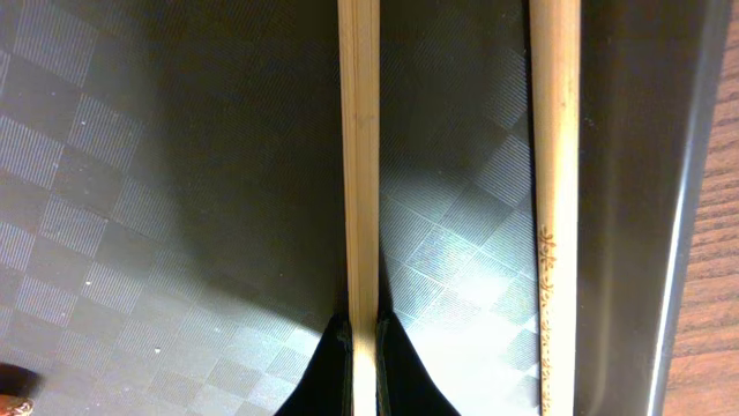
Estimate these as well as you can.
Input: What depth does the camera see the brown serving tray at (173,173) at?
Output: approximately 7.8 centimeters
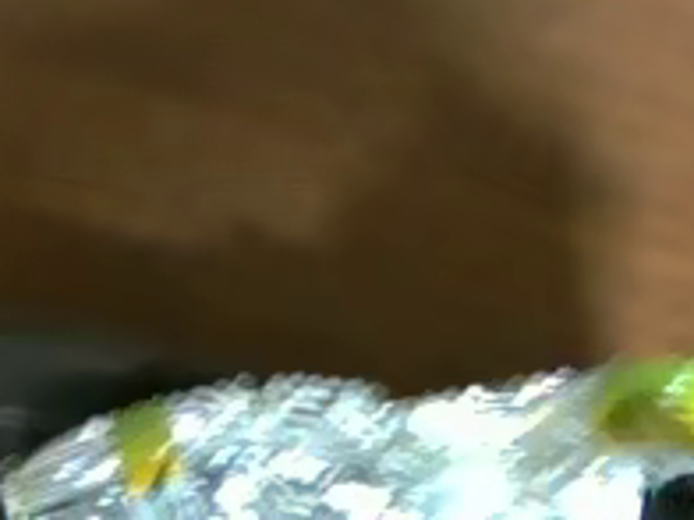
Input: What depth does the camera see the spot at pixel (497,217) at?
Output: approximately 20.6 centimeters
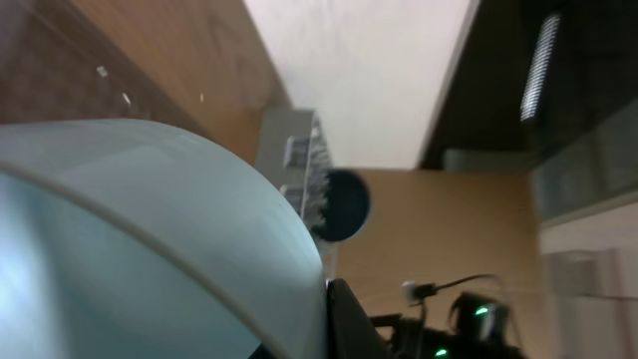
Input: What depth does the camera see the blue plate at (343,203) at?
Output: approximately 91.5 centimeters
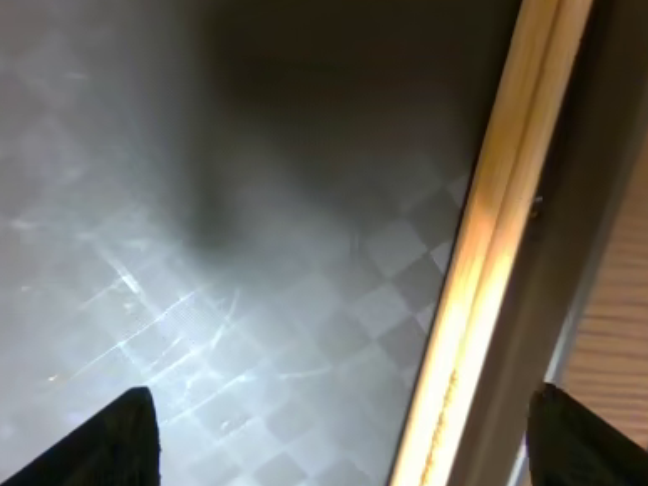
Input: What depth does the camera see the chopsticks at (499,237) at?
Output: approximately 12.9 centimeters
